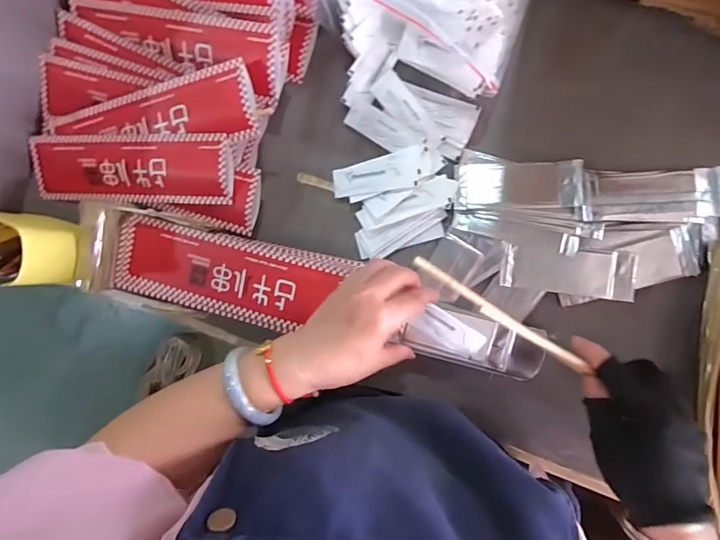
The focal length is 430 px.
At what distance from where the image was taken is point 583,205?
416 mm

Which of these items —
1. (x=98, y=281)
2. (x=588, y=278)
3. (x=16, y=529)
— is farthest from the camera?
(x=98, y=281)

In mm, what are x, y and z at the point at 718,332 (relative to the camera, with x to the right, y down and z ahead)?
(314, 55, 376)

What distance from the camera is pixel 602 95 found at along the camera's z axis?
421 millimetres

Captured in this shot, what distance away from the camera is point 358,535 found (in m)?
0.234

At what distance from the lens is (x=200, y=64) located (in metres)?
0.464

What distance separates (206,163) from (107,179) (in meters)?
0.142

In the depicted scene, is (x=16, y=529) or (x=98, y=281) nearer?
(x=16, y=529)

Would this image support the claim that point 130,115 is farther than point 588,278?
Yes

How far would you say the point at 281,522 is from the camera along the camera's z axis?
237mm

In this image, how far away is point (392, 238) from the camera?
458mm

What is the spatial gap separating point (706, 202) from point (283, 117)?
1.422 feet

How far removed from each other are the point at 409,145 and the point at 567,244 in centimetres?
18.7

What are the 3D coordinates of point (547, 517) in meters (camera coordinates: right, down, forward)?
(0.115, 0.152, 0.264)

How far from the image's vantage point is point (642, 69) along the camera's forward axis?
41.1 cm

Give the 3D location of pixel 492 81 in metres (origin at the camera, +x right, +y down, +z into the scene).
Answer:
(0.124, -0.176, 0.402)

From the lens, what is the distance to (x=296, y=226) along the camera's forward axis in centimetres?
49.0

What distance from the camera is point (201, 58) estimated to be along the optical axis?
1.502ft

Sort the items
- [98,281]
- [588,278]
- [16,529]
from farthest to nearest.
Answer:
[98,281], [588,278], [16,529]

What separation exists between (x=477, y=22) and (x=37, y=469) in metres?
0.489

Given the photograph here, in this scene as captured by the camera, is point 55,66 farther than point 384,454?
Yes

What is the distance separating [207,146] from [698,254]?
19.54 inches

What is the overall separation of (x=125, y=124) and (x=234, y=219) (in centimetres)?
16.5
